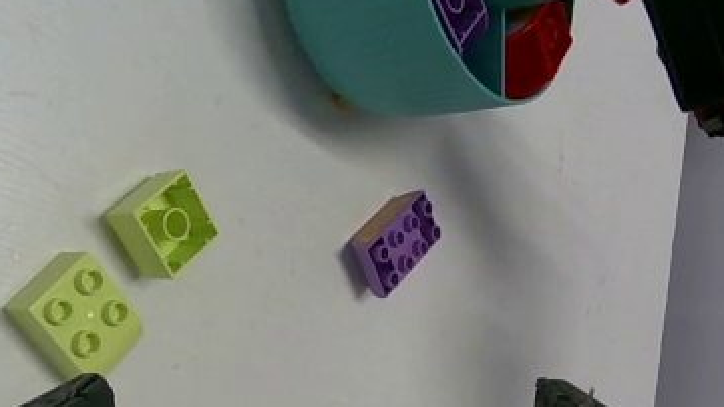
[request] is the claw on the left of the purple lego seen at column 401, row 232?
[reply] yes
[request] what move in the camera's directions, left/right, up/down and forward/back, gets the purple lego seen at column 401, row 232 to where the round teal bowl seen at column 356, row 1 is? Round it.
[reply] 1 inch left, then 4 inches up, then 4 inches back
